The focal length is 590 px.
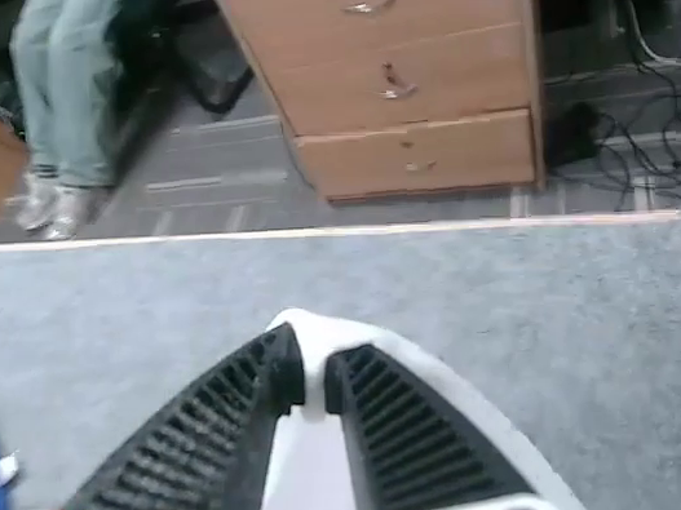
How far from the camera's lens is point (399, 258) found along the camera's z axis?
1.311ft

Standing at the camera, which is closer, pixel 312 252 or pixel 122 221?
pixel 312 252

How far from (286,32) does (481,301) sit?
0.81 m

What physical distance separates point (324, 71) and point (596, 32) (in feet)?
2.46

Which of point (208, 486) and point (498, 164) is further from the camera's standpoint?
point (498, 164)

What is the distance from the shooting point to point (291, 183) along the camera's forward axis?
150.2 centimetres

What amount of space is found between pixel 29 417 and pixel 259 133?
52.47 inches

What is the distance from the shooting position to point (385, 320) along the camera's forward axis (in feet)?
1.23

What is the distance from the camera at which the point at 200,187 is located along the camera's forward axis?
5.317ft

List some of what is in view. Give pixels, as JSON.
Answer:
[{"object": "white shirt", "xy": [305, 499]}]

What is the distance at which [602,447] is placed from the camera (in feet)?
0.96

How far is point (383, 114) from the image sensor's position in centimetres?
113.4

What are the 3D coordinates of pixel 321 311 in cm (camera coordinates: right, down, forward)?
(-1.3, 3.9, 39.6)

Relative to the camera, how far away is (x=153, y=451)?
0.303 feet

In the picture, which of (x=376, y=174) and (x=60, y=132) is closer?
(x=376, y=174)

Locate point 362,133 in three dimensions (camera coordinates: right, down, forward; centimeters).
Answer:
(4.4, -24.4, 118.0)

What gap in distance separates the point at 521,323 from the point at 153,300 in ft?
0.90

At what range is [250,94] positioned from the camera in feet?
5.92
